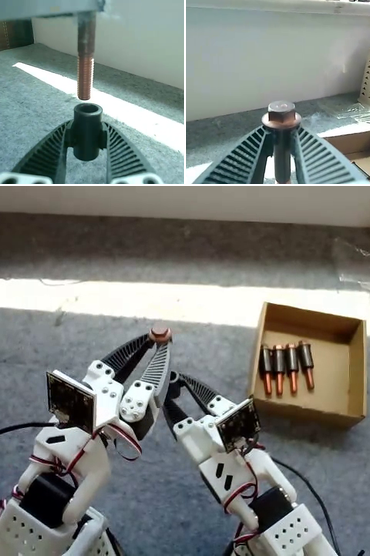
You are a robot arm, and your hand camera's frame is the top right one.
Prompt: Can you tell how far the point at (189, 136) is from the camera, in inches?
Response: 17.4 in.

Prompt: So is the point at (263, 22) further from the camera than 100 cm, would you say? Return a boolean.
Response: False

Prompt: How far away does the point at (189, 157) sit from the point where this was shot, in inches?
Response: 15.4 in.

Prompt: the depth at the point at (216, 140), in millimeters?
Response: 435 mm.

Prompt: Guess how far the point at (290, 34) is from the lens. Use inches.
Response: 20.2 in.

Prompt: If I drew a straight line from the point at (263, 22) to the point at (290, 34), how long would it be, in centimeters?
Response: 7.3 cm.

